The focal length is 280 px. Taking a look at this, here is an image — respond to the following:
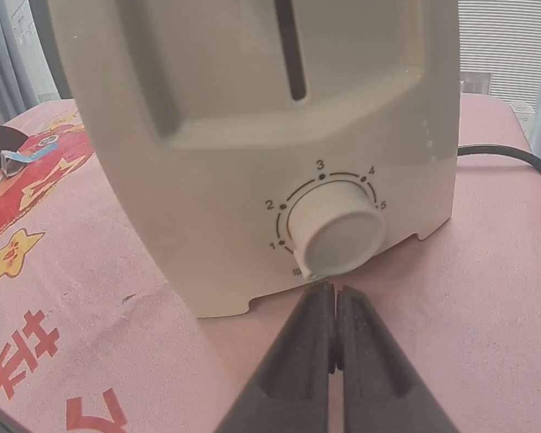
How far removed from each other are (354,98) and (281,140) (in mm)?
25

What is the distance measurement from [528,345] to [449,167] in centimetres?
7.9

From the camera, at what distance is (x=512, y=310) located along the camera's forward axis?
0.289 feet

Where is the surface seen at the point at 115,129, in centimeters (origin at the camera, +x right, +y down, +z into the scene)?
(-4.2, -2.1, 7.2)

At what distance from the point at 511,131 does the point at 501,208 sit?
0.300 feet

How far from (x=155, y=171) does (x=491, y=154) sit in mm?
186

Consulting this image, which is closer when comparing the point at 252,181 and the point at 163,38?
the point at 163,38

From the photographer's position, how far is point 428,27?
6.5 cm

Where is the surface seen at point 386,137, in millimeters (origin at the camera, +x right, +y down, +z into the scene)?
(36, -24, 83)

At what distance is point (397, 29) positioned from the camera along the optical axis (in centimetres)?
6.5

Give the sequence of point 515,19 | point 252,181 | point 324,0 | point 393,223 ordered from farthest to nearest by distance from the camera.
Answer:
point 515,19 > point 393,223 > point 252,181 > point 324,0

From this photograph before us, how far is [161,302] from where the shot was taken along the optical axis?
0.470ft

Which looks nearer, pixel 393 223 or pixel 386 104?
pixel 386 104

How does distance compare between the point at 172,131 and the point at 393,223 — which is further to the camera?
the point at 393,223

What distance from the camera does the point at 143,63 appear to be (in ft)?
0.206

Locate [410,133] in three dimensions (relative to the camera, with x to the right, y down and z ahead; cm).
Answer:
(4.7, -2.7, 8.5)

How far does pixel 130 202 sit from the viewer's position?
0.284 ft

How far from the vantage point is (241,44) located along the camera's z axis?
6.3 centimetres

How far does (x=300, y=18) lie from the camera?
0.197ft

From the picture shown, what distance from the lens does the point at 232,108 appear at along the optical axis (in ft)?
0.241

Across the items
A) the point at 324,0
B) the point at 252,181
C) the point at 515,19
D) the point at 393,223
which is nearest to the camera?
the point at 324,0

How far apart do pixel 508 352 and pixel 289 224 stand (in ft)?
0.304

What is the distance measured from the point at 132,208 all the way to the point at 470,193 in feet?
0.533
